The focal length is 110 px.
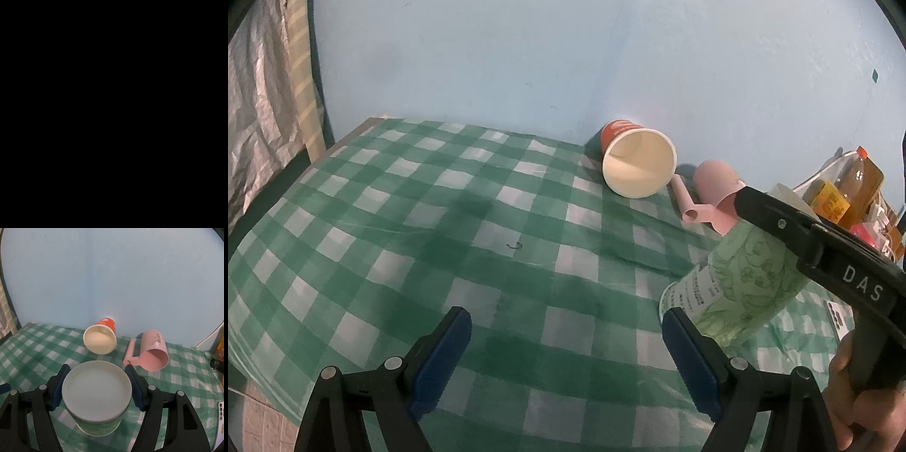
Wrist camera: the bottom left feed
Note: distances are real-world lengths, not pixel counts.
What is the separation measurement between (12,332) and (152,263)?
0.695 metres

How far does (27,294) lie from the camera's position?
1.102 feet

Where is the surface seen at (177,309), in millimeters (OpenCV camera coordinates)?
(205, -92, 275)

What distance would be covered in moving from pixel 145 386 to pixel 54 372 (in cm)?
22.3

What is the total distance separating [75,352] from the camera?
28.7 centimetres

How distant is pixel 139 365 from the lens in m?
0.266

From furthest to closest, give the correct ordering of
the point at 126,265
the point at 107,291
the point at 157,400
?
the point at 107,291 > the point at 126,265 > the point at 157,400

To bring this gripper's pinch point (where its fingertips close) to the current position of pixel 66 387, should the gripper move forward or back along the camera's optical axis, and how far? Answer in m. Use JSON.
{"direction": "back", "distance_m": 0.053}

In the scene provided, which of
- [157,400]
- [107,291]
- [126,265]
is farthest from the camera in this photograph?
[107,291]

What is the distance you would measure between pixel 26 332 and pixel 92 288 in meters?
0.340

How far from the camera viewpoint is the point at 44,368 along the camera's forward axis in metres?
0.227

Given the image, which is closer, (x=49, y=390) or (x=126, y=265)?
(x=49, y=390)

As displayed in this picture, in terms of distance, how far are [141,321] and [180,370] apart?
0.639 ft

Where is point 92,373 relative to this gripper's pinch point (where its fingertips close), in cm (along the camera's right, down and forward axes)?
(-0.1, -0.7, -3.8)

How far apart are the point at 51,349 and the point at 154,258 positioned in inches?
15.74

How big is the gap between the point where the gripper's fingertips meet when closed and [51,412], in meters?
0.144

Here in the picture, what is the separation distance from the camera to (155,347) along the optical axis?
0.715 ft

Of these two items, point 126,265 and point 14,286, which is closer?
point 126,265

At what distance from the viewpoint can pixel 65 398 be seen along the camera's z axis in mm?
68

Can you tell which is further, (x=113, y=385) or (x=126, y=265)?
(x=126, y=265)

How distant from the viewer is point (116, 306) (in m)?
0.316

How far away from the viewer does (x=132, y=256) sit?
0.709ft

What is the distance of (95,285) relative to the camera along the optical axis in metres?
0.286

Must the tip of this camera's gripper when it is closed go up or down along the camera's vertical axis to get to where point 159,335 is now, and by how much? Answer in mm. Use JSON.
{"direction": "up", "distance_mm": 50}

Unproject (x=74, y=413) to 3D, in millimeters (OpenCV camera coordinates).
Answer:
(-25, 53, 59)

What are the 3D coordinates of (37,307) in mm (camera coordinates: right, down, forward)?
(-323, -148, 369)

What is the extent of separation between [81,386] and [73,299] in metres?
0.321
